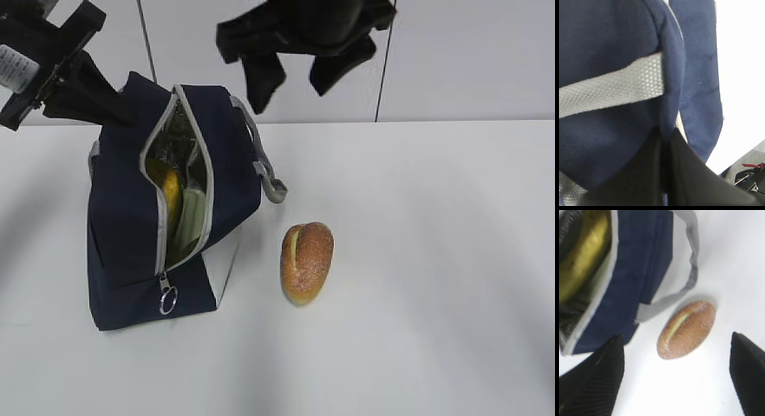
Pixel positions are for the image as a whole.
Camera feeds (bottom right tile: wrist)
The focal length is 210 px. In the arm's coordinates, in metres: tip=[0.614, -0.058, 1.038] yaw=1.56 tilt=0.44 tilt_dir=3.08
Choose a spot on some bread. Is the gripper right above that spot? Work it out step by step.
Bread: at (687, 326)
Going straight down, the gripper lands at: (670, 324)
Error right in the image: about 0.025 m
Error up in the image: about -0.002 m
Image right, in the arm's axes = (cos(yaw), sin(yaw)) = (cos(1.56), sin(1.56)) = (0.011, 1.000)
Image up, in the arm's axes = (-sin(yaw), cos(yaw)) = (-1.000, 0.011)
Move = error right * image right + error up * image up = 0.025 * (0.011, 1.000) + (-0.002) * (-1.000, 0.011) = (0.002, 0.025) m
Target = tip + move = (0.614, -0.058) + (0.002, 0.025) = (0.616, -0.033) m
Distance to move = sqrt(0.002^2 + 0.025^2) = 0.025 m
Lined up (within 0.02 m)? 0.025 >= 0.02, so no
